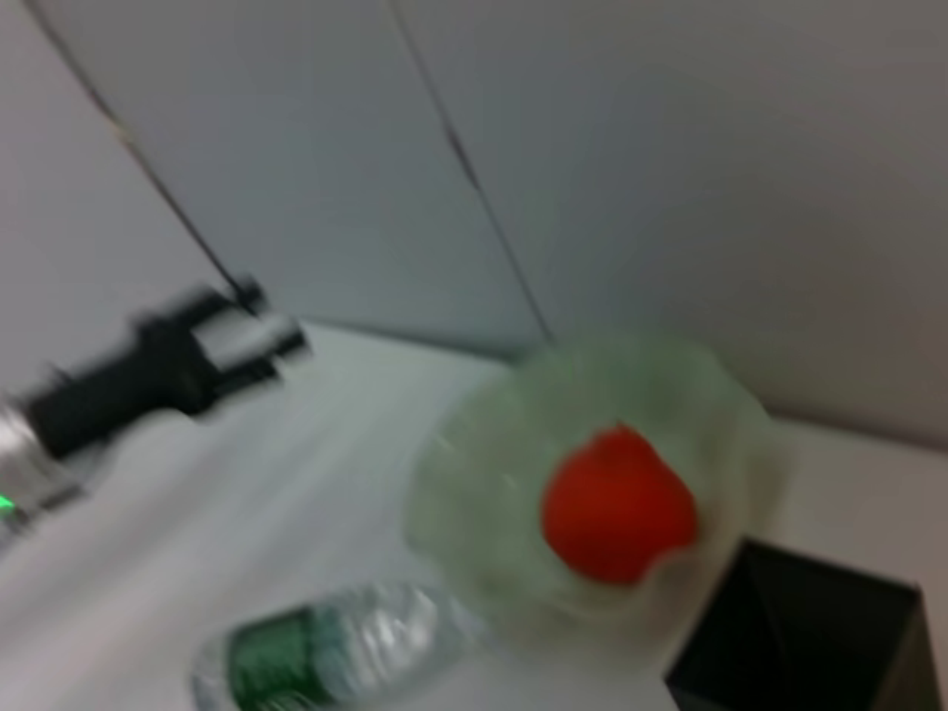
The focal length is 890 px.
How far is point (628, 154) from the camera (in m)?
0.49
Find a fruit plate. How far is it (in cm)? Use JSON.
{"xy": [485, 470], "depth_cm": 60.6}
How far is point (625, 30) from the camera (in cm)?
43.7
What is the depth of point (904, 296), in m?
0.44
